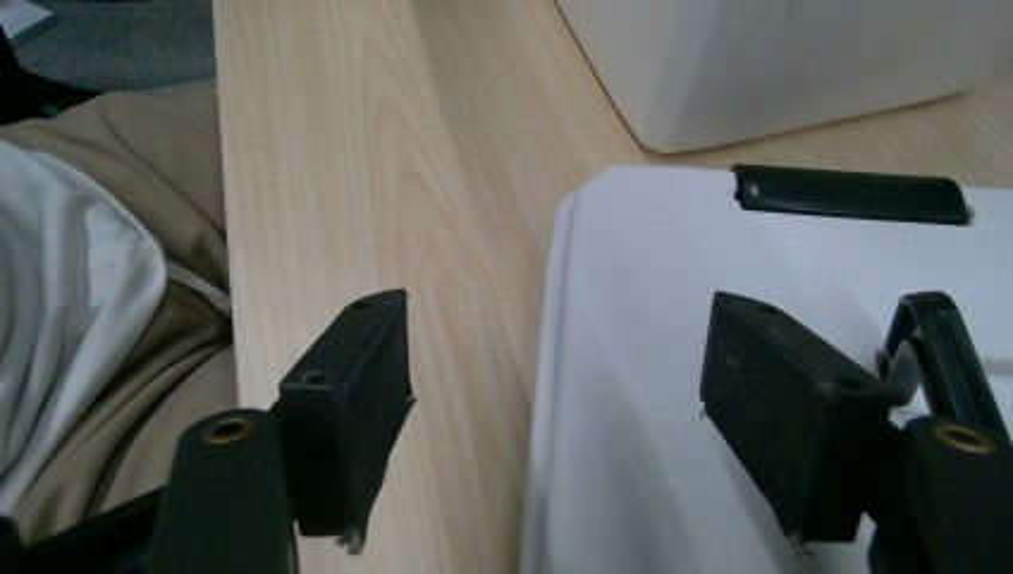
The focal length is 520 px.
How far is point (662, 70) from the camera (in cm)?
17.2
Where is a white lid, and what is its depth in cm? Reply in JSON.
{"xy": [670, 395], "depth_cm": 13.0}
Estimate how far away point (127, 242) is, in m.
0.275
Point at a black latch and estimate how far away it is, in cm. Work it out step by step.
Pixel: (849, 194)
Edge pixels: (738, 187), (964, 202)
Size in pixels = √((964 - 738)² + (202 - 187)²) = 226 px
Actual size ≈ 6.8 cm
Distance from the camera = focal length · actual size / size in pixels = 520 · 6.8 / 226 = 15.6 cm
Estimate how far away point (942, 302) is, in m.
0.085
